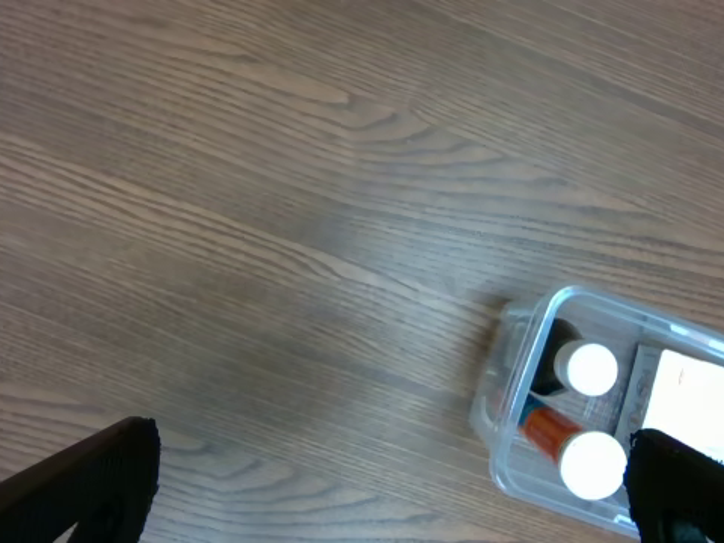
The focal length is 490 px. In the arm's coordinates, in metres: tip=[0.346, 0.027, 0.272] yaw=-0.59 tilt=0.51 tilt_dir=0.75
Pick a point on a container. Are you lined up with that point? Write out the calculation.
Container: pixel (503, 408)
Spot straight below the gripper: (343, 332)
Error right in the image: about 0.098 m
Error up in the image: about -0.043 m
Image right, in the arm's axes = (cos(yaw), sin(yaw)) = (cos(-0.59), sin(-0.59)) = (0.831, -0.556)
Image up, in the arm's axes = (-sin(yaw), cos(yaw)) = (0.556, 0.831)
Move = error right * image right + error up * image up = 0.098 * (0.831, -0.556) + (-0.043) * (0.556, 0.831) = (0.058, -0.090) m
New position = tip + move = (0.346, 0.027) + (0.058, -0.090) = (0.404, -0.063) m
Length of the move = sqrt(0.058^2 + (-0.090)^2) = 0.107 m
Lined up (within 0.02 m)? 0.107 >= 0.02, so no
